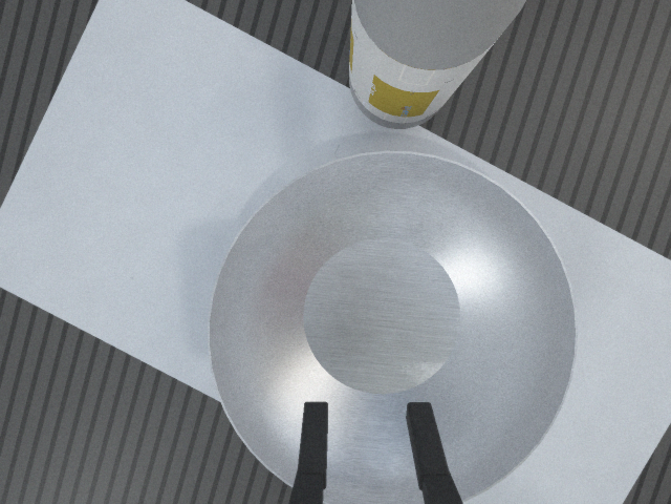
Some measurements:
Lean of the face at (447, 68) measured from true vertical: 1 degree
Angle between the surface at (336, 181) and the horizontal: 57 degrees
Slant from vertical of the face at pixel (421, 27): 30 degrees
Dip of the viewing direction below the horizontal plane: 87 degrees
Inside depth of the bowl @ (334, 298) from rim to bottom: 5 cm
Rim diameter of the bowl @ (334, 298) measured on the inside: 19 cm
